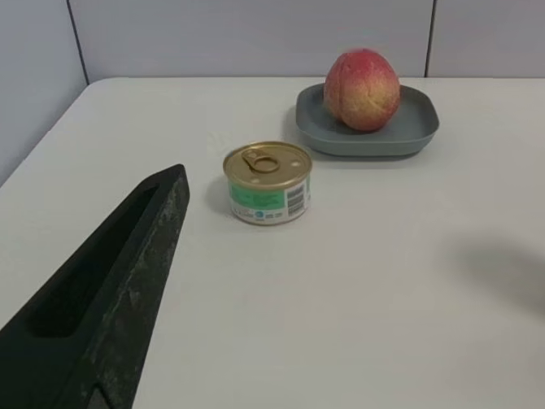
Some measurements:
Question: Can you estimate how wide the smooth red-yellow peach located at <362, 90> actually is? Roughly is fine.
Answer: about 3 inches

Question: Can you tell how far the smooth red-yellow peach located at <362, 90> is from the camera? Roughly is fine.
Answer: about 19 inches

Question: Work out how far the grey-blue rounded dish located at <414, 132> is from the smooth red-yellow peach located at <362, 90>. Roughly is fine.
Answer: about 3 inches

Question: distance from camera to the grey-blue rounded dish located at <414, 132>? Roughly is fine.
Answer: about 20 inches

